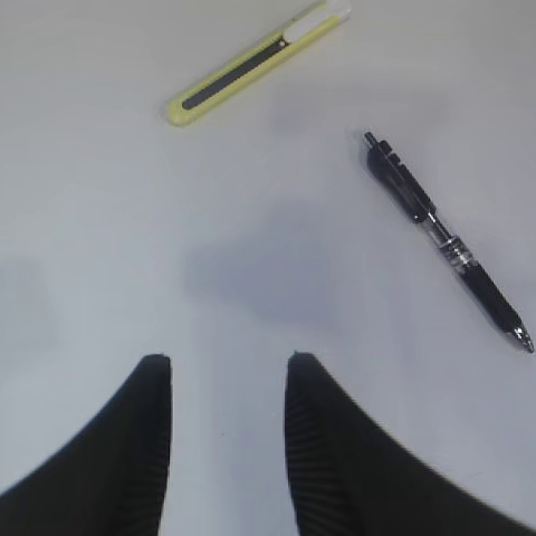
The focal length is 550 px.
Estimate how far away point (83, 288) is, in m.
0.279
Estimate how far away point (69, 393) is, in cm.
26.8
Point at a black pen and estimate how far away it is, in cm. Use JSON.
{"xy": [448, 239], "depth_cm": 30.1}
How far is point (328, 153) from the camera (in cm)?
31.2
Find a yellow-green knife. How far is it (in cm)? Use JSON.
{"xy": [258, 63], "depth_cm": 31.1}
